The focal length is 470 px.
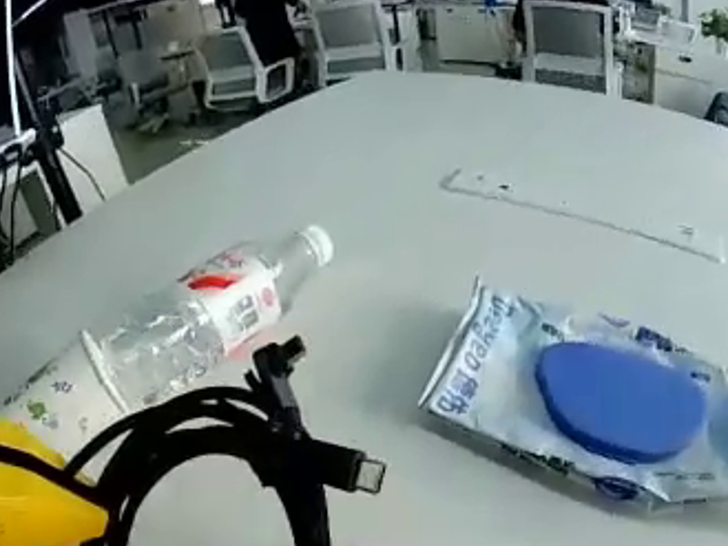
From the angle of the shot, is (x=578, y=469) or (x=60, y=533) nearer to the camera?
(x=60, y=533)

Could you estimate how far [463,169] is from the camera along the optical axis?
20.65 inches

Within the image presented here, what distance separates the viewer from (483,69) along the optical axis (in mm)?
4621

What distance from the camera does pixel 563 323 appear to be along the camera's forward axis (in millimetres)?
279

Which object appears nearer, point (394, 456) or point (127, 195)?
point (394, 456)

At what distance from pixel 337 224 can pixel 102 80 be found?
5201 millimetres

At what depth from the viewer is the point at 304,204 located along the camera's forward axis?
485 millimetres

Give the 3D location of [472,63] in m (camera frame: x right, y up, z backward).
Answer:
(1.290, 2.443, -4.913)

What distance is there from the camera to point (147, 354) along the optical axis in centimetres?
24.7

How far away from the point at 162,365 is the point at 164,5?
218.48 inches

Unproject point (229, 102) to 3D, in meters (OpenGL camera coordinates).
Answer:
(-0.877, 1.192, -2.955)

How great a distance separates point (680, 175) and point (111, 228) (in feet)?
2.384

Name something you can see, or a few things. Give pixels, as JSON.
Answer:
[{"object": "cable", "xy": [167, 438]}]

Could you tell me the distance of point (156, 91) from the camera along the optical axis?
405.7 cm

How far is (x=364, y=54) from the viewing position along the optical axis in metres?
2.724

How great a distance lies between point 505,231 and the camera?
0.402 meters

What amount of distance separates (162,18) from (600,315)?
556.6cm
